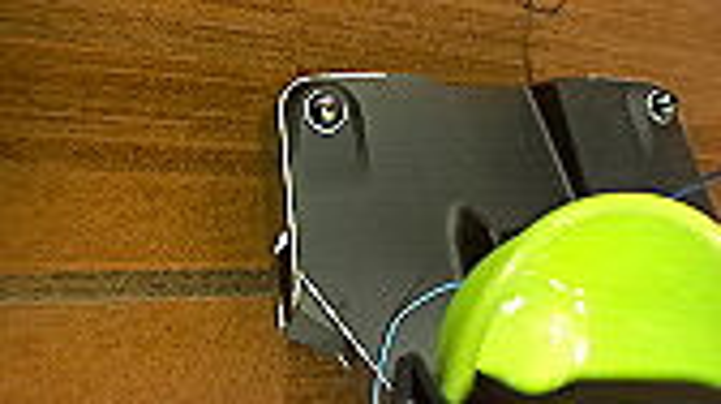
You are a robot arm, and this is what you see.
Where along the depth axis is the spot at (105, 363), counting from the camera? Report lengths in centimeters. 63.3
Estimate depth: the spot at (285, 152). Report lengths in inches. 18.2
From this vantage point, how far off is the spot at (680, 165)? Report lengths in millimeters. 596
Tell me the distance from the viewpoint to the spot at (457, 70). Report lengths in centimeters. 88.8
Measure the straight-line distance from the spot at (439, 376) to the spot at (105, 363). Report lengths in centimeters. 67.2
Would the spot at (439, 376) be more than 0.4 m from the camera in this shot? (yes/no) no
